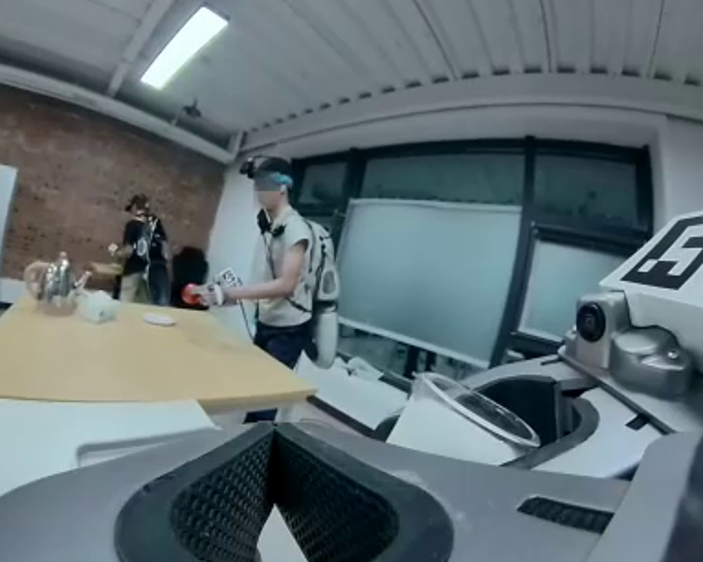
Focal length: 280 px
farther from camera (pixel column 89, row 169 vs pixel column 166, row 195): Pixel column 166, row 195.
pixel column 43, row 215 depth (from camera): 1.8 m.
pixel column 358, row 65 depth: 2.0 m.
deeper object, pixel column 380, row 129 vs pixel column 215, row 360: Pixel column 380, row 129.
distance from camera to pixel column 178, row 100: 2.5 m.
